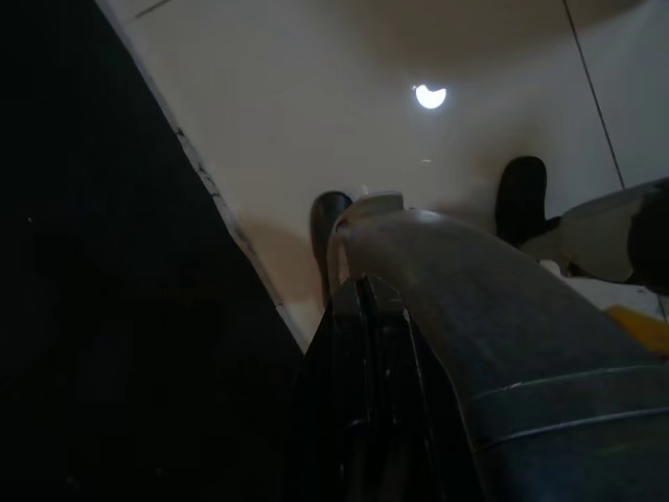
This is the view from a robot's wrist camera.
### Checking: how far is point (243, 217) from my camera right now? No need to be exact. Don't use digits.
Fifty-eight centimetres

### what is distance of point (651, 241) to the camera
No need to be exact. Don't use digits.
Thirty-two centimetres

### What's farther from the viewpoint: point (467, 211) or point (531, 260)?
Point (467, 211)

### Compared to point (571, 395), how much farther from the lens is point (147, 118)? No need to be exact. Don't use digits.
Forty-five centimetres

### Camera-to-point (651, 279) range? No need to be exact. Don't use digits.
Thirty-two centimetres

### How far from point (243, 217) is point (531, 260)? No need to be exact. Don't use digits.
Forty-seven centimetres

